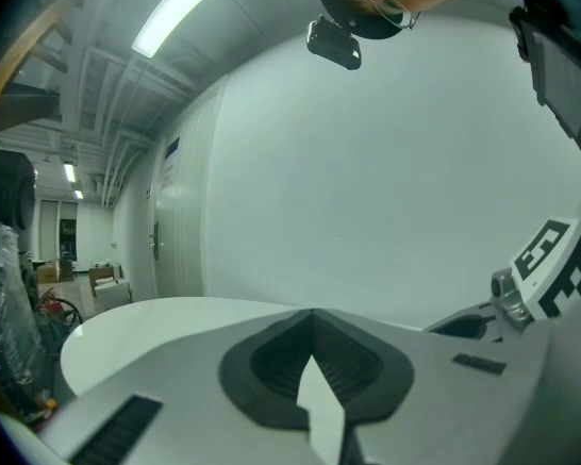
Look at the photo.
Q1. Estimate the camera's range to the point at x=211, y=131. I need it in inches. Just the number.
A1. 27.5

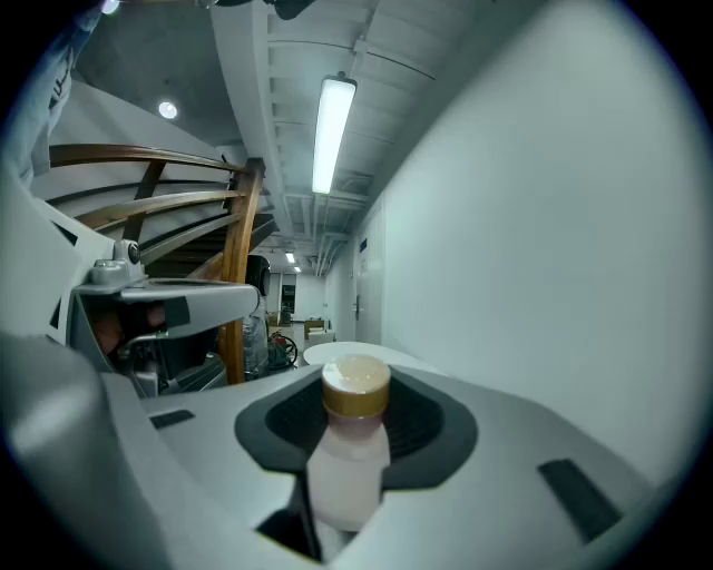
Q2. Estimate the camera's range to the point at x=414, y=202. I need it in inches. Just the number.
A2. 32.2

